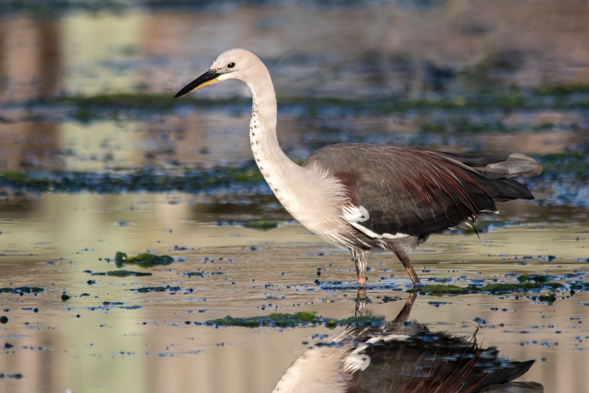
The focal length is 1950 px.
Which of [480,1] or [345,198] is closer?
[345,198]

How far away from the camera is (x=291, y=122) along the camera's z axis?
3225 cm

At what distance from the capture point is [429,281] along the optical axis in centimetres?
1559

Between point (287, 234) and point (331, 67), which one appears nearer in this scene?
point (287, 234)

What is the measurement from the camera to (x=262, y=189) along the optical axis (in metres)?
23.5

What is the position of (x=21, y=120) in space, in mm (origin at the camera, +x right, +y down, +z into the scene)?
(-4593, -1277, 32844)

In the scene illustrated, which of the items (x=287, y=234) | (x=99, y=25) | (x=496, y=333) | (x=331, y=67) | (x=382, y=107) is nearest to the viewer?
(x=496, y=333)

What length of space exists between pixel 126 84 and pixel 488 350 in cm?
2859

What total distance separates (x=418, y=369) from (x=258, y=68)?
435 cm

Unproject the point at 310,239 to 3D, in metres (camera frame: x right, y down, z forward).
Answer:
(0.16, 0.42, 18.81)

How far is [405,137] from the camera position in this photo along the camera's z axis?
28.6 meters

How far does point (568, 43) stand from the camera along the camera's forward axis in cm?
5131

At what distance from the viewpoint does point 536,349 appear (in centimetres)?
1194

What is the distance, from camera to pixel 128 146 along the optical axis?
1129 inches

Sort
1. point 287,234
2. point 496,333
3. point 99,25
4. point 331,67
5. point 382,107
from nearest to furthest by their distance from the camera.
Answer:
1. point 496,333
2. point 287,234
3. point 382,107
4. point 331,67
5. point 99,25

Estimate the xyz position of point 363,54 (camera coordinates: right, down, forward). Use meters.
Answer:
(1.70, -3.50, 48.03)

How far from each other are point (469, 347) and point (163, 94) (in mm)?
25434

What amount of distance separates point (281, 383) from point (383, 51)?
3815cm

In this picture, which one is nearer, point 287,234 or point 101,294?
point 101,294

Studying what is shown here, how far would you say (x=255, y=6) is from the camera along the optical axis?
228 feet

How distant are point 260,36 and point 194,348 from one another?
41799 mm

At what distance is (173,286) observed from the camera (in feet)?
50.4

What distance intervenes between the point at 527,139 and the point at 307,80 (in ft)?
41.7
